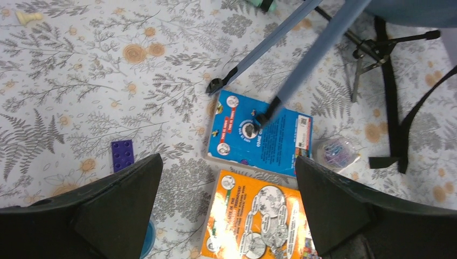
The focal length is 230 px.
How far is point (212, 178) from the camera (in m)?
0.41
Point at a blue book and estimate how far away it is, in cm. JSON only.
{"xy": [264, 135], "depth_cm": 42.9}
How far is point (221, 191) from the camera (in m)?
0.36
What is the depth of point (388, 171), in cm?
51.9
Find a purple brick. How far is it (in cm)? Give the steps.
Location: (123, 155)
Opposite edges: (112, 157), (133, 154)
Span in the image = sqrt((133 - 112)^2 + (157 - 154)^2) = 21 px
Physical span ≈ 3.2 cm
Distance from the camera = focal length * physical span / span in the image = 230 * 3.2 / 21 = 35.0 cm
